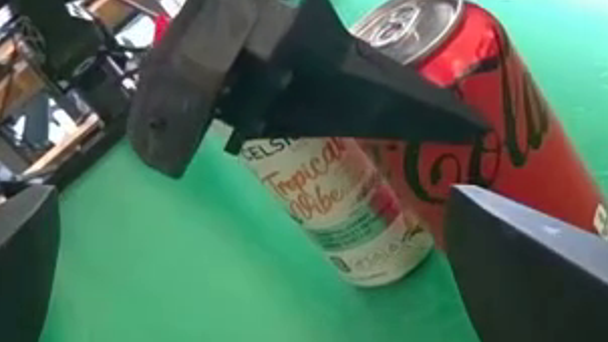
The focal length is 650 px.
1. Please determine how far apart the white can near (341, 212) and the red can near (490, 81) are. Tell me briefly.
Around 11.3 centimetres, point to point.
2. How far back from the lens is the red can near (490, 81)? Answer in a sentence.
It's roughly 22.3 centimetres from the lens.
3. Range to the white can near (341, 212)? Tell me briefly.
31.5 centimetres or so.
